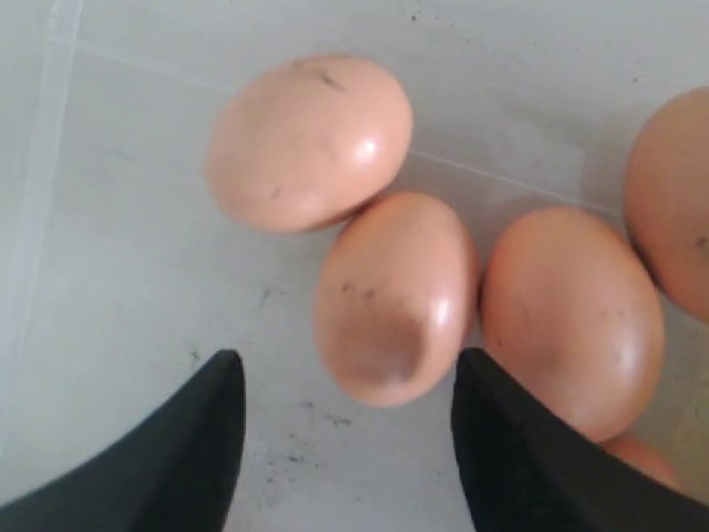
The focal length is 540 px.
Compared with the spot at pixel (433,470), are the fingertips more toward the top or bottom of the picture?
top
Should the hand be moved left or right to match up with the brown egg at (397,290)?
right
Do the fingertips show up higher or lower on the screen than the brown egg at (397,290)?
lower
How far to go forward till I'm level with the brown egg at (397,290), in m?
0.02 m
